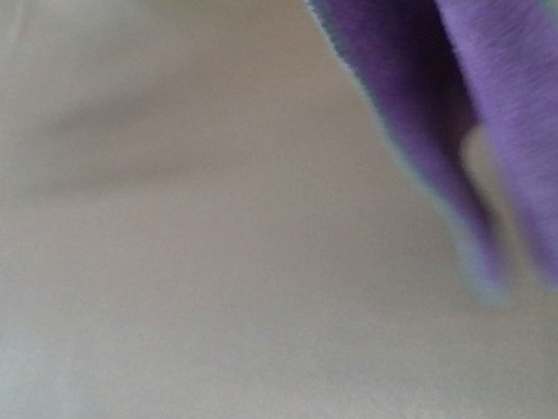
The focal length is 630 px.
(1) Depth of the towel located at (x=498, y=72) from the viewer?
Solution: Somewhere near 18.4 centimeters.
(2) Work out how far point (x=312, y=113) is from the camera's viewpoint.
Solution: It's roughly 65.1 centimeters from the lens.
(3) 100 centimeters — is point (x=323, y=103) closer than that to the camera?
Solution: Yes.
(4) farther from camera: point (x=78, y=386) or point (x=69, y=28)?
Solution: Point (x=69, y=28) is more distant.
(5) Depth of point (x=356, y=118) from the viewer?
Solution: I'd say 61.4 centimeters.
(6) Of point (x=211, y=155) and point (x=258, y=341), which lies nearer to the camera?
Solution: Should be point (x=258, y=341).
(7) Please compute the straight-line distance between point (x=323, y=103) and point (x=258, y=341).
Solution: About 24.4 centimeters.
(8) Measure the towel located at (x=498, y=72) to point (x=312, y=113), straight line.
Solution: 47.2 centimeters
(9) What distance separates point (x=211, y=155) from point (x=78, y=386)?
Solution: Around 30.8 centimeters, point to point.
